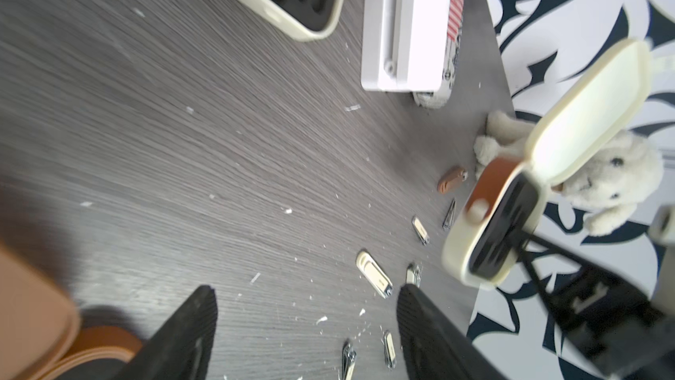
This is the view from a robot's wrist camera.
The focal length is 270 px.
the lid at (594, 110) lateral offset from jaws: right 24.9 centimeters
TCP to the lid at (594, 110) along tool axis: 15.3 centimeters
